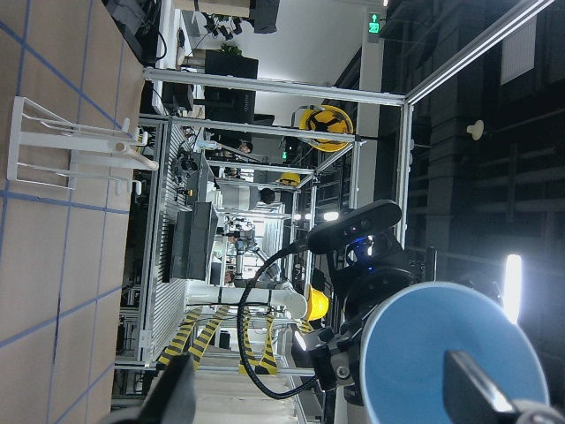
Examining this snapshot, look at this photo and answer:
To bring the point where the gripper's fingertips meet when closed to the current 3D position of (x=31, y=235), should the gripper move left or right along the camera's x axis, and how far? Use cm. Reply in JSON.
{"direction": "left", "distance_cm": 45.9}

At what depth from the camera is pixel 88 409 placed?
1086 mm

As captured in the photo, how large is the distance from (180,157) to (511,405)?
214.1 centimetres

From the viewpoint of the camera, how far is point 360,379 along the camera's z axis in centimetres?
21.0

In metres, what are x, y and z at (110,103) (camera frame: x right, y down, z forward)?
(-0.455, -0.287, 1.068)

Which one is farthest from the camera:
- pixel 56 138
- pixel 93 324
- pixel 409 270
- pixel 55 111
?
pixel 93 324

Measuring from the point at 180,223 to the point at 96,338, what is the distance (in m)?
1.004

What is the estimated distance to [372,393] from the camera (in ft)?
0.725

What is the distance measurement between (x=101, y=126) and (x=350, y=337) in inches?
37.48

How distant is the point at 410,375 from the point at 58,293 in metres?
0.829

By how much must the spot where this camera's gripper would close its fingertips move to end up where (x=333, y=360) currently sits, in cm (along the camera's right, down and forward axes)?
(1.8, 3.4, 9.4)

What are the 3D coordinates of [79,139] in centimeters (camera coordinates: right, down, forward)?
(-32.2, -11.6, 63.9)

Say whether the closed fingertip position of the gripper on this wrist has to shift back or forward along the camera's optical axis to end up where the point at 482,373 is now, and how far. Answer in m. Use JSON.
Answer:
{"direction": "back", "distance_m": 0.034}

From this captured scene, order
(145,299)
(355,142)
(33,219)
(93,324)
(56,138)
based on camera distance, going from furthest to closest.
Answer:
(355,142)
(145,299)
(93,324)
(33,219)
(56,138)

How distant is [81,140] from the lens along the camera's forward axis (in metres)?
0.639

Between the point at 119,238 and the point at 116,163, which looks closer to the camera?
the point at 116,163

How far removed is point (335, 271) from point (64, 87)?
0.705m

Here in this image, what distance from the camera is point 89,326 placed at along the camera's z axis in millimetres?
1051

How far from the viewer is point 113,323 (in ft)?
4.117

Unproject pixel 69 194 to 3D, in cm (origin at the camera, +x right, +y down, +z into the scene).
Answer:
(-45.6, -4.0, 86.6)

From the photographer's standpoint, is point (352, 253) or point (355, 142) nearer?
point (352, 253)

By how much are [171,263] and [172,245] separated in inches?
3.72

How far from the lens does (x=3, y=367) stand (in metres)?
0.662

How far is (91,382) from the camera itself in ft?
3.592

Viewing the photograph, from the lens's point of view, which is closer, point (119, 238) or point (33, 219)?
point (33, 219)

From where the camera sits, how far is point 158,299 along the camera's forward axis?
6.397 ft

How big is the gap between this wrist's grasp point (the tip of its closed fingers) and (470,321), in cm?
11.1
